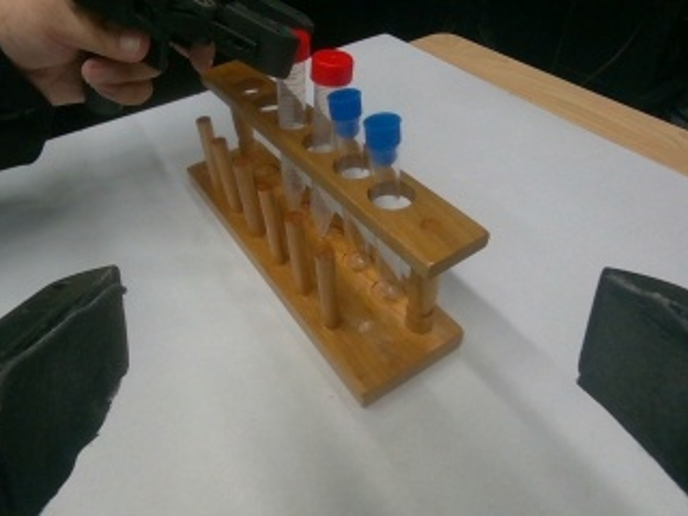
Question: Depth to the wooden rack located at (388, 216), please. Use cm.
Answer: 21.5 centimeters.

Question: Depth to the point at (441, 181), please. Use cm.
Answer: 37.3 centimeters.

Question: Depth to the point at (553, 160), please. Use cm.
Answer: 38.7 centimeters.

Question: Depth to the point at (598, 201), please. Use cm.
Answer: 35.0 centimeters.

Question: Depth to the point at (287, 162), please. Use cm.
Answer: 29.3 centimeters.

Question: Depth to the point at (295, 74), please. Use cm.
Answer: 25.3 centimeters.

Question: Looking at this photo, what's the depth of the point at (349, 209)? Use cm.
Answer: Its depth is about 22.8 centimeters.

